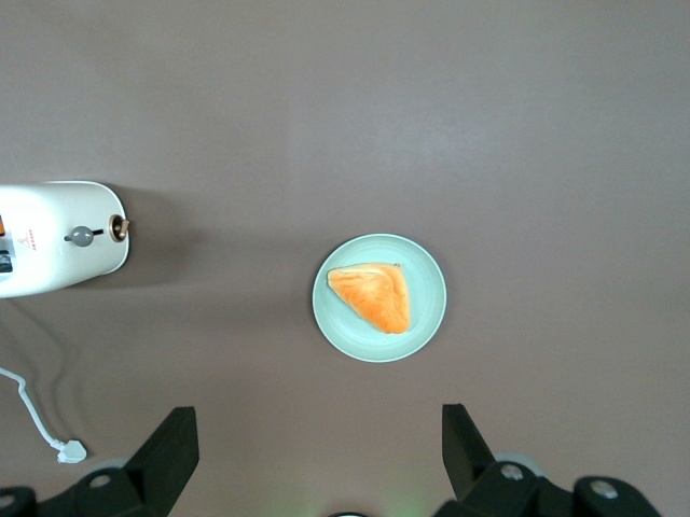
extra depth of point [279, 271] over the toaster near [65, 232] (cm)	15.9
point [358, 278] camera range (cm)	60.6
closest between point [471, 382] and point [488, 49]	point [488, 49]
